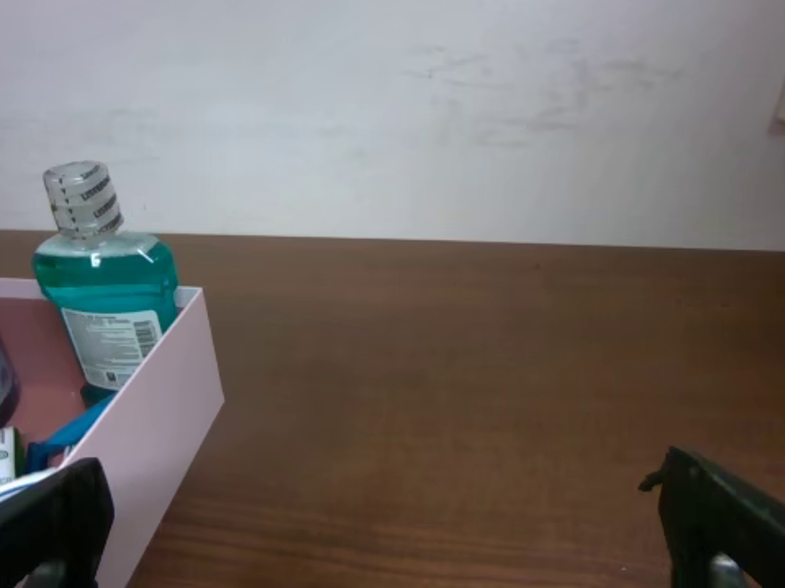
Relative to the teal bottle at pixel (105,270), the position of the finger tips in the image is lower.
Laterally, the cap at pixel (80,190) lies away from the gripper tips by 14.5 centimeters to the left.
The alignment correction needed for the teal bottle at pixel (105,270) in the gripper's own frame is 13.9 centimeters to the left and 3.5 centimeters down.
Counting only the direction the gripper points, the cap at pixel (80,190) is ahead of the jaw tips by 19.1 centimeters.
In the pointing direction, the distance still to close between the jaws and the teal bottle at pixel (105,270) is 18.7 centimeters.
